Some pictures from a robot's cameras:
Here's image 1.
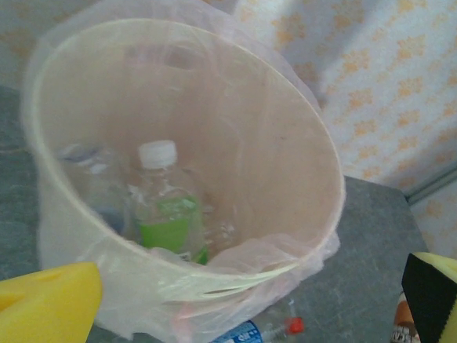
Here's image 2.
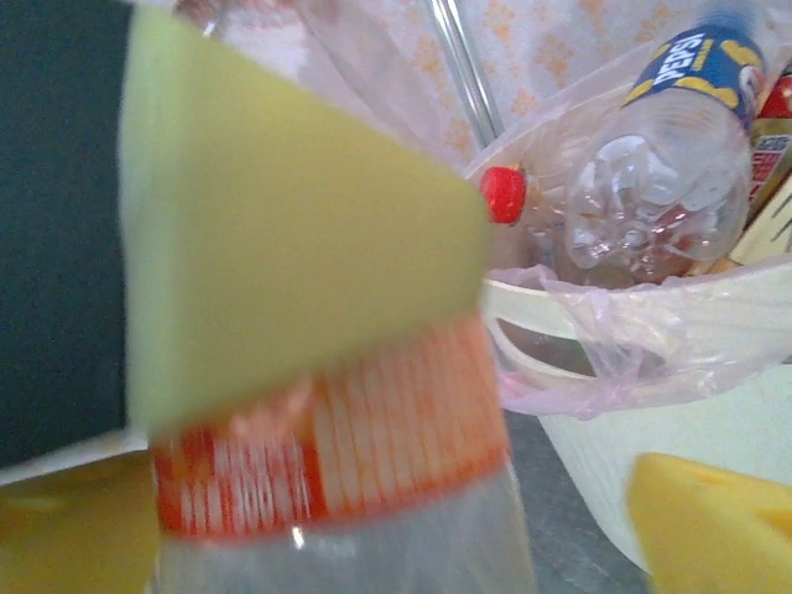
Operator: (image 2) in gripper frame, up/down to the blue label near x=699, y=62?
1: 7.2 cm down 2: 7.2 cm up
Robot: 2
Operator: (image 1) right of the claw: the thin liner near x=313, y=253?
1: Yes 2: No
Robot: 1
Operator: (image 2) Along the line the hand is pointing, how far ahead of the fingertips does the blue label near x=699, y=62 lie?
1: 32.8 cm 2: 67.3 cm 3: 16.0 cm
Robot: 3
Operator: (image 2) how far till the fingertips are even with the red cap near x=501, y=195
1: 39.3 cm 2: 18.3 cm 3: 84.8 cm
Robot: 2
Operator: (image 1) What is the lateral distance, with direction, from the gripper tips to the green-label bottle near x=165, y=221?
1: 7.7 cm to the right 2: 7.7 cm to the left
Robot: 2
